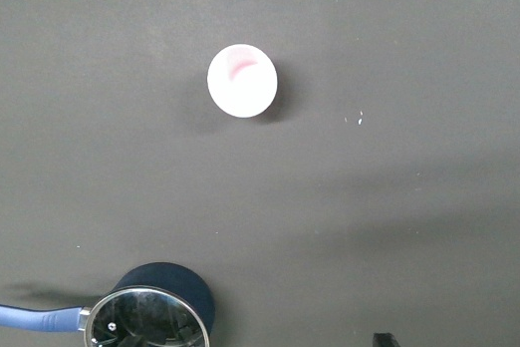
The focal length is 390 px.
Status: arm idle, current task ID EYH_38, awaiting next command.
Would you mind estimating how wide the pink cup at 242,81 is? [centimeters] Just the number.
7.6
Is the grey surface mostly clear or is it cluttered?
Mostly clear
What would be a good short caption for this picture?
Pot and white cup on grey
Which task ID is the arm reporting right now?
The arm is reporting task ID EYH_38.
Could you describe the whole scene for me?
A plain grey surface is seen from above, with a round white cup-like object near the top. A dark blue pot with a glass lid and a blue handle sits in the lower left corner. A few small white specks are scattered on the surface, and a small dark object pokes in at the bottom edge.
